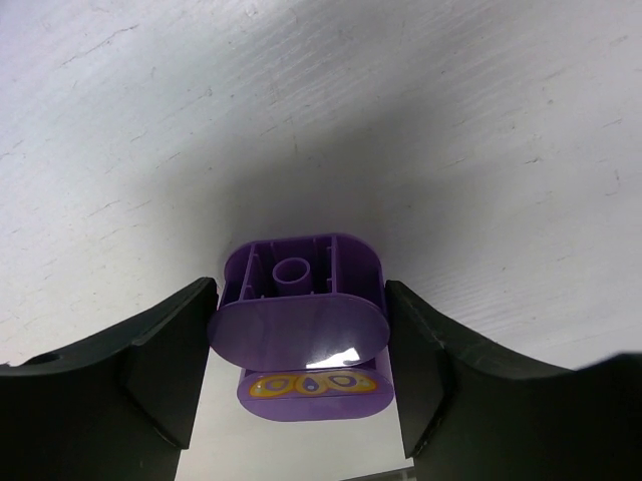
> Can you tell me which is farther away, pixel (472, 210) or pixel (436, 390)?
Options: pixel (436, 390) | pixel (472, 210)
pixel (472, 210)
> Which object lies further away from the lens, pixel (140, 330) or pixel (585, 275)?
Options: pixel (585, 275) | pixel (140, 330)
pixel (585, 275)
> Kindly provide the distance between pixel (472, 210) and pixel (234, 286).
Options: 89 millimetres | 44 millimetres
89 millimetres
